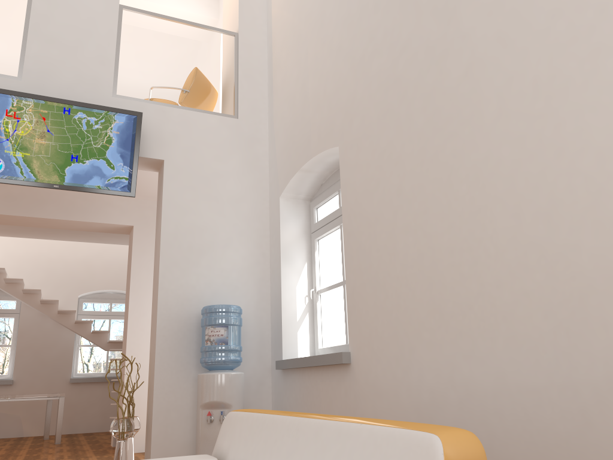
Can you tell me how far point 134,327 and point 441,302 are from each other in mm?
5262

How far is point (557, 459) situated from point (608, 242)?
0.92 meters

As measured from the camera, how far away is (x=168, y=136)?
543cm

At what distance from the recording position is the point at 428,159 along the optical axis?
10.4ft

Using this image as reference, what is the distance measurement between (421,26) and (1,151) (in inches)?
144

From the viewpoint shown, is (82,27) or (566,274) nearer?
(566,274)

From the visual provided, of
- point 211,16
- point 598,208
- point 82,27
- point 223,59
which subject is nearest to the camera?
point 598,208

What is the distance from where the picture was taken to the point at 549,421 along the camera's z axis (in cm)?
224

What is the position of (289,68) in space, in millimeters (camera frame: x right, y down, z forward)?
(-176, -1668, 5487)

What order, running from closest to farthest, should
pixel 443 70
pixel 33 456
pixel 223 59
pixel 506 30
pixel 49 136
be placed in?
1. pixel 506 30
2. pixel 443 70
3. pixel 49 136
4. pixel 223 59
5. pixel 33 456

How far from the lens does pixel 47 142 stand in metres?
4.77

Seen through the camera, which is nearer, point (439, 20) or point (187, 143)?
point (439, 20)

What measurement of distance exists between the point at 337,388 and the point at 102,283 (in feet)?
26.8

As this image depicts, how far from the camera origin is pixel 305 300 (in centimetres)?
524

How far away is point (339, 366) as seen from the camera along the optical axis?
397 centimetres

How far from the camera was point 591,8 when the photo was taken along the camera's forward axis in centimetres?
222

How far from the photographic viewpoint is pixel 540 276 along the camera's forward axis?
2.34 metres

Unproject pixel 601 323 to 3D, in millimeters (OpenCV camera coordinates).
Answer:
(1145, 361, 2061)

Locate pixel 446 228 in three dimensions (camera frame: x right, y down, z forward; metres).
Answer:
(0.78, -0.01, 2.96)

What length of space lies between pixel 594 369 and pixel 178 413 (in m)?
3.69

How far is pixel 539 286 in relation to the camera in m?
2.35

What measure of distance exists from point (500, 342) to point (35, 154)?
4173mm
